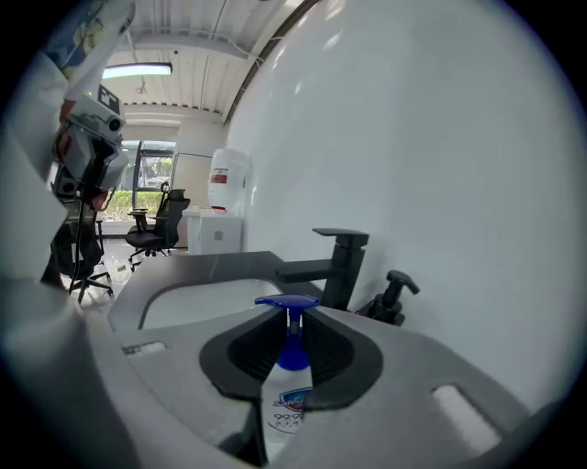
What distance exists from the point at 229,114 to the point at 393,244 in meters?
3.56

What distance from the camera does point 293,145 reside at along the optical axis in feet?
1.52

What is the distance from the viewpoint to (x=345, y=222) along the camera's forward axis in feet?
1.00

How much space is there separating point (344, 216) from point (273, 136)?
0.58 meters

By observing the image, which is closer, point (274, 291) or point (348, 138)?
point (348, 138)

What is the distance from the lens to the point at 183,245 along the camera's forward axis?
6.804 ft

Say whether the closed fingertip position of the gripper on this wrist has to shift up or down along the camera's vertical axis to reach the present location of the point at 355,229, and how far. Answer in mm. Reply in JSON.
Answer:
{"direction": "up", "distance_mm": 67}

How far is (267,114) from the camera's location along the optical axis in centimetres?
68.3

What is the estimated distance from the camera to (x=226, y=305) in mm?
315

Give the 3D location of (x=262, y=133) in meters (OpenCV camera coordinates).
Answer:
(-0.195, -0.626, 0.718)

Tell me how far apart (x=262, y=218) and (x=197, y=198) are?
2.51m

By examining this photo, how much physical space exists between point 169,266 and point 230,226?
0.60 m

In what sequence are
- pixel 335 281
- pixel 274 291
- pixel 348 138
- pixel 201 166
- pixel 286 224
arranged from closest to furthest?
pixel 335 281, pixel 348 138, pixel 274 291, pixel 286 224, pixel 201 166

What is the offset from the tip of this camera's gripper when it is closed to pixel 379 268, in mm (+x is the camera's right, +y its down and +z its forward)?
(169, 11, 132)

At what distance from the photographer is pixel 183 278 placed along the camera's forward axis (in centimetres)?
29.3

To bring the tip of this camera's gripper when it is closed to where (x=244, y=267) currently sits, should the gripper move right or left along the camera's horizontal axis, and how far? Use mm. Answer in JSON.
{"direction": "left", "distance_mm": 152}

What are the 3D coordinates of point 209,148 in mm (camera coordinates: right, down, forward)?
(-1784, -1827, 2347)

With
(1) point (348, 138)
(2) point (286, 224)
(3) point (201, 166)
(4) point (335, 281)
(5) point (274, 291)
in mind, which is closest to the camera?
(4) point (335, 281)

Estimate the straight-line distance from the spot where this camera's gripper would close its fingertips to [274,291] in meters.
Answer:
0.27

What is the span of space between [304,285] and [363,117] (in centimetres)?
45.1

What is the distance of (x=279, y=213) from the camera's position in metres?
0.55

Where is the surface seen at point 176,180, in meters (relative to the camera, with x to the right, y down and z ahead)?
(-2.292, -1.069, 2.096)

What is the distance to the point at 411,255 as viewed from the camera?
19.1 cm

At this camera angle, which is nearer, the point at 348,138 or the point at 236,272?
the point at 348,138

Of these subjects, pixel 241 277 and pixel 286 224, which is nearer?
pixel 241 277

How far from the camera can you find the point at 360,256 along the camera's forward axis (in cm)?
22.0

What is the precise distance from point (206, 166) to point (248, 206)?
2400mm
